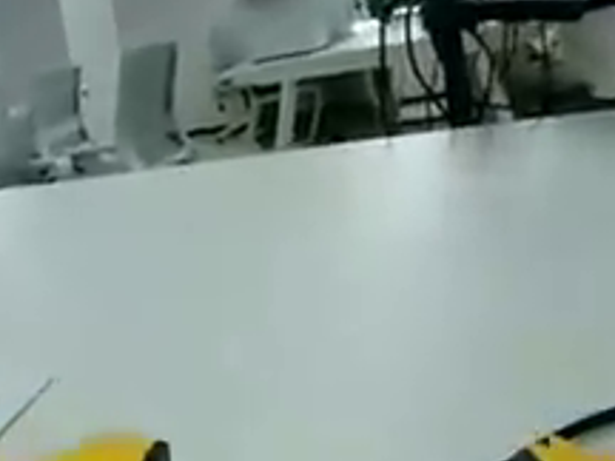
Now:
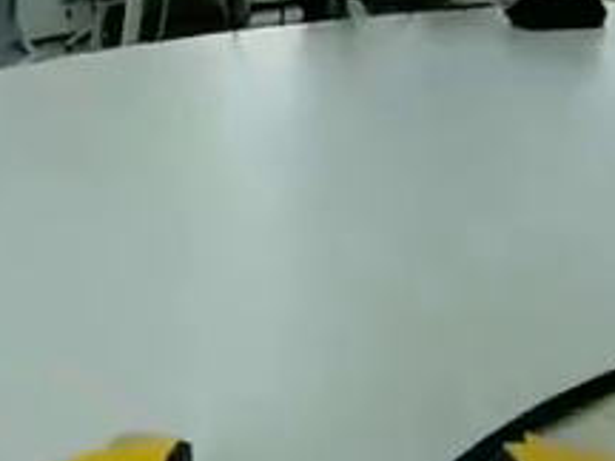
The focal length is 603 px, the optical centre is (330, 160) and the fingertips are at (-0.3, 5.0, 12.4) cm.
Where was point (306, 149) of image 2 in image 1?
[444, 241]
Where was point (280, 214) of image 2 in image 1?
[421, 291]
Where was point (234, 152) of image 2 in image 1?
[375, 240]
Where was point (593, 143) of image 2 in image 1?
out of view
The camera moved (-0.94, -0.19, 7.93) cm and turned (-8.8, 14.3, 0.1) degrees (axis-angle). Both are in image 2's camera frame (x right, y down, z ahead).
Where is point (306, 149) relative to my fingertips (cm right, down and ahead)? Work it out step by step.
Match in image 1: (444, 241)
Lens distortion: too large to triangulate
Depth ≈ 31.6 cm
Right of the camera = (x - centre x) · depth / focal length = (306 - 330) · 31.6 / 603 = -1.3 cm
Down from the camera = (y - centre y) · depth / focal length = (149 - 160) · 31.6 / 603 = -0.6 cm
Offset = (right, down, depth) - fingertips = (-1.3, -0.6, 31.6) - (-0.3, 5.0, 12.4) = (-1.0, -5.6, 19.2) cm
Between the fingers? no
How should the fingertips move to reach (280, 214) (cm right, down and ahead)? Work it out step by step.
Match in image 1: (421, 291)
Lens distortion: too large to triangulate
Depth ≈ 25.6 cm
Right of the camera = (x - centre x) · depth / focal length = (280 - 330) · 25.6 / 603 = -2.1 cm
Down from the camera = (y - centre y) · depth / focal length = (214 - 160) · 25.6 / 603 = 2.3 cm
Offset = (right, down, depth) - fingertips = (-2.1, 2.3, 25.6) - (-0.3, 5.0, 12.4) = (-1.8, -2.7, 13.2) cm
Between the fingers? no
